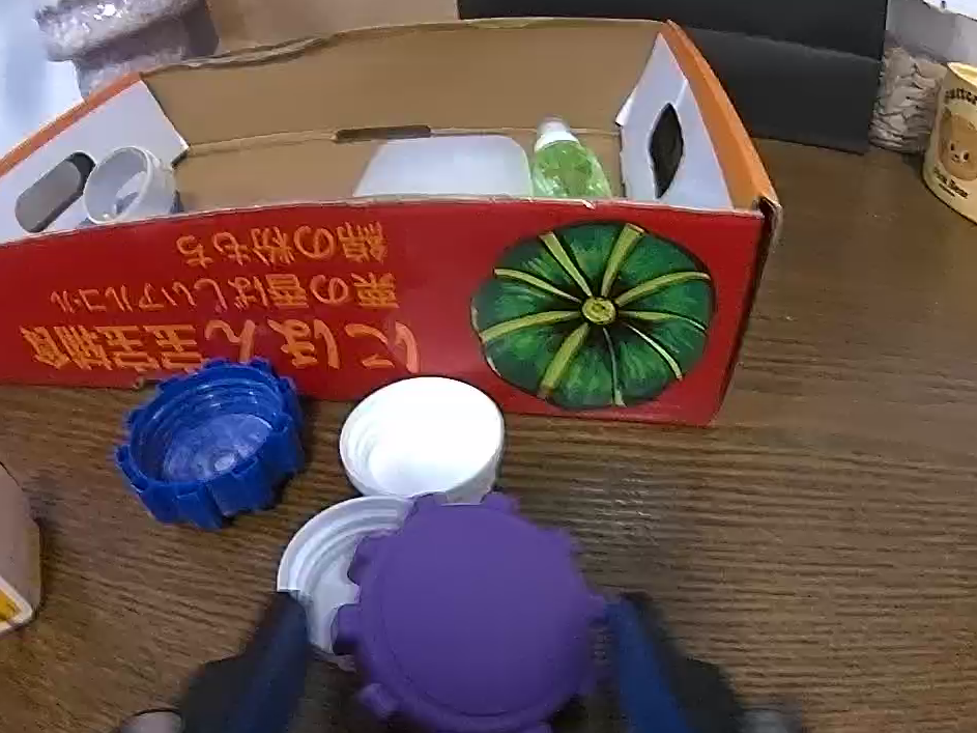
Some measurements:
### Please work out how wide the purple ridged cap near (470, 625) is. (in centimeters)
4.9 cm

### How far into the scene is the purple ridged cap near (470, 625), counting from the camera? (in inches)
4.3 in

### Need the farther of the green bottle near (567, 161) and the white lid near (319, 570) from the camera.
the green bottle

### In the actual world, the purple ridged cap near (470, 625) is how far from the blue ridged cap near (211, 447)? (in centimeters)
10.0 cm

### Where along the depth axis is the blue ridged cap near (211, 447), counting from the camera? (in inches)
6.8 in

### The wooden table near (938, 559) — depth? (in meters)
0.132 m

